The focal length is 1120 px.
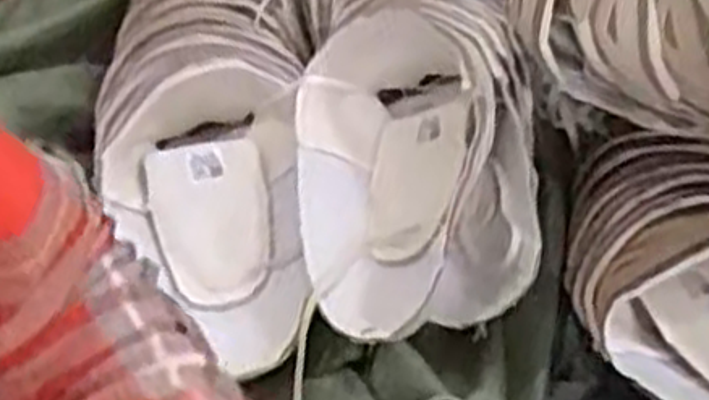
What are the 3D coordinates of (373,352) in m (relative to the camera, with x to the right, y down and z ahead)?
(0.013, 0.104, 0.769)

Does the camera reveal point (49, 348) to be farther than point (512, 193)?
No

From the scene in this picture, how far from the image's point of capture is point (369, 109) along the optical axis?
84.1 centimetres

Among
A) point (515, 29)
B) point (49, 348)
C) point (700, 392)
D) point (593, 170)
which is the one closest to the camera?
point (49, 348)

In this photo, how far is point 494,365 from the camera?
755 mm

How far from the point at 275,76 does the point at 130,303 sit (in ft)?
1.64

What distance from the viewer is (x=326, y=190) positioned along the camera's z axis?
79.1cm

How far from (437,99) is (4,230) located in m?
0.53

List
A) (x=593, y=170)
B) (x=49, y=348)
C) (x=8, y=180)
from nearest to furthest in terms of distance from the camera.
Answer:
(x=8, y=180)
(x=49, y=348)
(x=593, y=170)

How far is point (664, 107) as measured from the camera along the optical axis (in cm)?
76.0

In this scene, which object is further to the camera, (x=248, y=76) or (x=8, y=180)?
(x=248, y=76)

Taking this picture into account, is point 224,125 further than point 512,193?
Yes

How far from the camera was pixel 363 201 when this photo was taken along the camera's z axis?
0.78 metres

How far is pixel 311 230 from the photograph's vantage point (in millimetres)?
770

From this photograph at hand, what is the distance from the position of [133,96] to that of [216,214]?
0.389 ft

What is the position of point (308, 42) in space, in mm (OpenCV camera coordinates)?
(-41, -139, 993)

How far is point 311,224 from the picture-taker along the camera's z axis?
770mm

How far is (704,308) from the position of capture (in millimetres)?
770

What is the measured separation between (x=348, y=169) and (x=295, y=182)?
0.04m

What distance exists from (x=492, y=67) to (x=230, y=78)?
0.662ft

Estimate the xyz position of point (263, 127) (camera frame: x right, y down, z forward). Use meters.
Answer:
(-0.067, -0.054, 0.837)

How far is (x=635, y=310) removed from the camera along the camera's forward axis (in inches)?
30.09

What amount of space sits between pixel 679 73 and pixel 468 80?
139 millimetres
